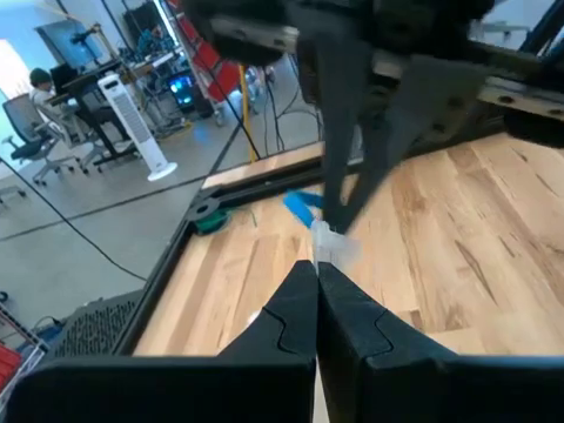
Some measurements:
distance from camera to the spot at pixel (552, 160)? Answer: approximately 493 mm
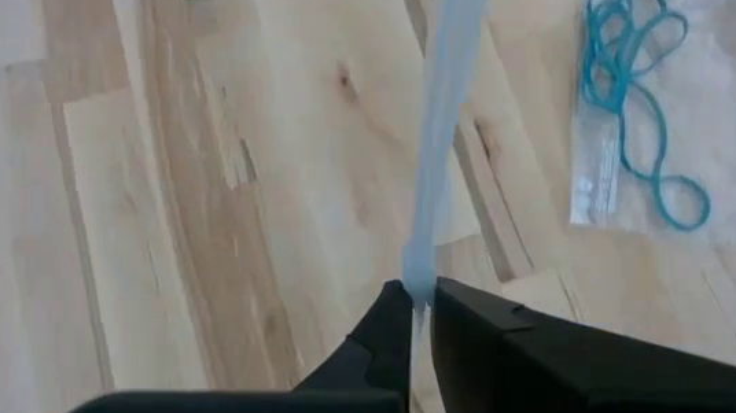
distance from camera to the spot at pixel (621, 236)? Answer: approximately 248 mm
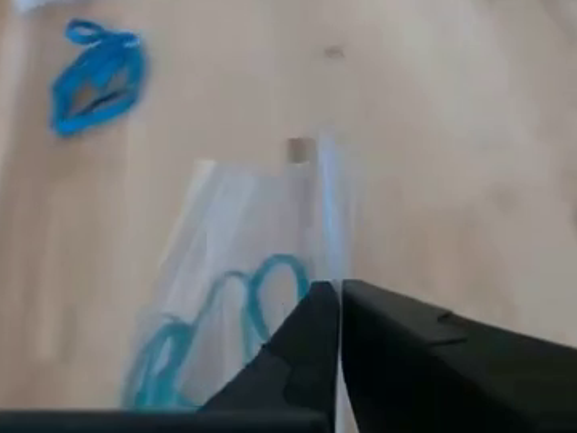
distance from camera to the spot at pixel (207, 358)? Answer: approximately 236 mm
